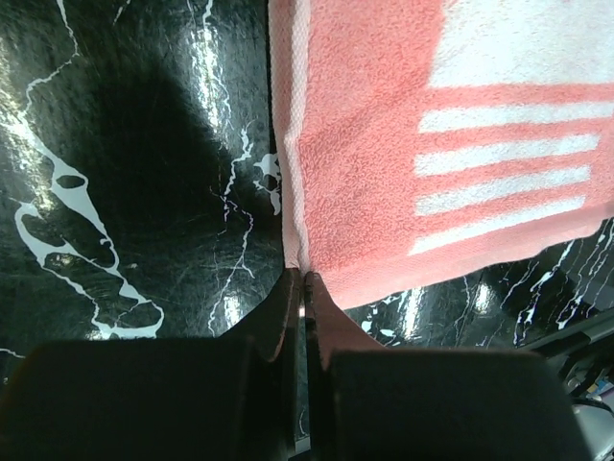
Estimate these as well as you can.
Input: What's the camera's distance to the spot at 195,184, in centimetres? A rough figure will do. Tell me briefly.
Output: The range from the camera to the spot at 195,184 is 13 centimetres.
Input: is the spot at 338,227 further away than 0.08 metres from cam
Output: Yes
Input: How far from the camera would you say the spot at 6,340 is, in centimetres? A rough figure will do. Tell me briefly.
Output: In camera coordinates, the spot at 6,340 has a depth of 13 centimetres.
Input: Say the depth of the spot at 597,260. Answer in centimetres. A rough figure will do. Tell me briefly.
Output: Looking through the camera, the spot at 597,260 is about 31 centimetres away.
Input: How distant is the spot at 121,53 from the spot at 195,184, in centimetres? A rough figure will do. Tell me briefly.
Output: The distance separating the spot at 195,184 and the spot at 121,53 is roughly 5 centimetres.
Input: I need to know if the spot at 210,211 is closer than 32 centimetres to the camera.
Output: Yes
